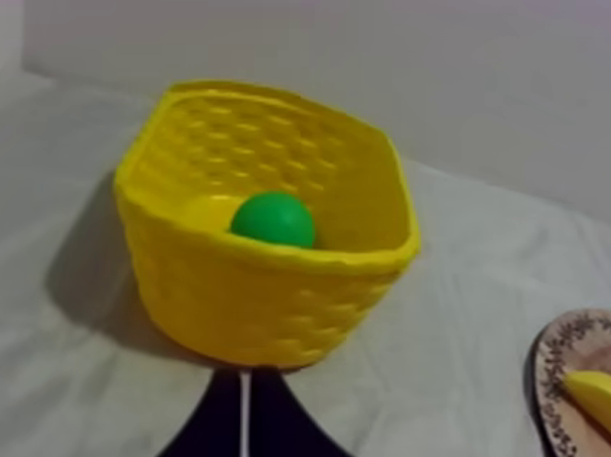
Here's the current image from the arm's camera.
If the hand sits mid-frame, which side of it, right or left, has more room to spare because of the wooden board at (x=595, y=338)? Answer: left
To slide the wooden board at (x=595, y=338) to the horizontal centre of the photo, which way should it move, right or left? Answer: left
